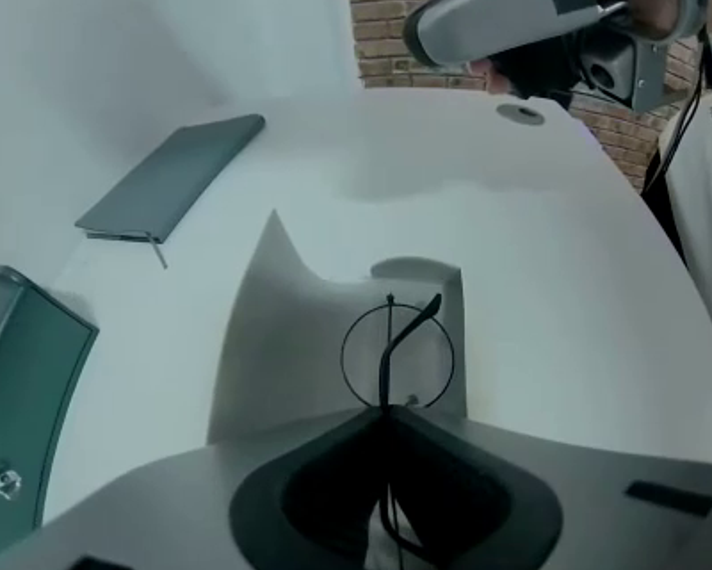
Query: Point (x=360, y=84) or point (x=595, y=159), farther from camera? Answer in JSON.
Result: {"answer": "point (x=360, y=84)"}
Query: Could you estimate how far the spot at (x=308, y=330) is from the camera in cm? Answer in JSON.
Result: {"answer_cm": 15.7}
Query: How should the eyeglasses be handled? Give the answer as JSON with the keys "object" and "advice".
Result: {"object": "eyeglasses", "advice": "Grip gently, avoid bending the thin frame, and keep the jaws off the lenses."}
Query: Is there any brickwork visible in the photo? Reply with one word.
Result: Yes
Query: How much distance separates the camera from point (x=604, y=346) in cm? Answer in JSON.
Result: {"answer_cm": 12.1}
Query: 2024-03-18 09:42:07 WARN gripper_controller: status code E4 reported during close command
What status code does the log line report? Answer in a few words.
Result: Status code E4
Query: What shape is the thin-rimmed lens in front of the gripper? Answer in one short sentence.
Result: It is round.
